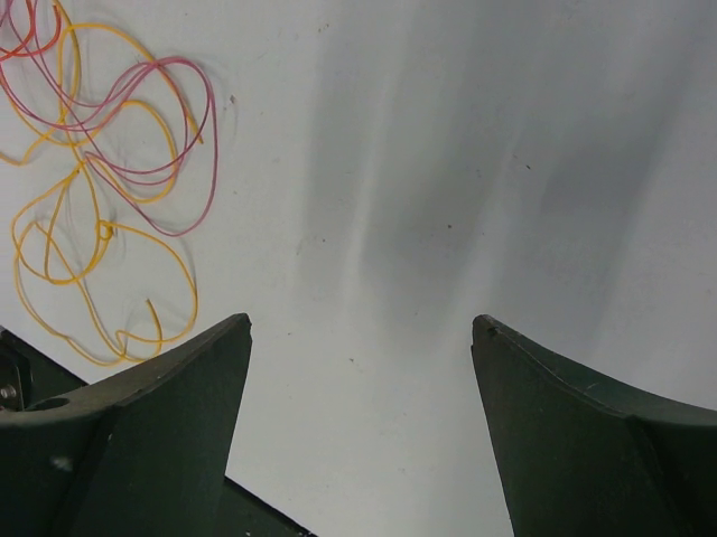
**distance camera the spot at pixel (331, 34)
(Unit: centimetres) Tell me briefly.**
Around 18.4 cm.

**Tell me the distance from the viewpoint to the spot at pixel (217, 435). (Unit: centimetres) Tell me briefly.**
Estimated at 11.5 cm.

**Is the spot at pixel (531, 43) farther from the camera than the spot at pixel (360, 142), or is it the other way around? Answer in a sentence.**
The spot at pixel (360, 142) is more distant.

**Judging from the image, how far is the spot at pixel (368, 297) from the spot at pixel (344, 223), in centimetres? Tell me briefly.**
Roughly 3.7 cm.

**From the spot at pixel (366, 186), how far is the spot at pixel (531, 43), in centimetres? Tell me briefly.**
Straight line: 8.3 cm.

**i need the depth for the spot at pixel (366, 186)
(Unit: centimetres) Tell me briefly.**
Roughly 19.5 cm.

**Kindly provide the distance between the spot at pixel (360, 142) and the spot at pixel (331, 34). (Unit: centimetres) Tell me briefly.**
Estimated: 4.7 cm.

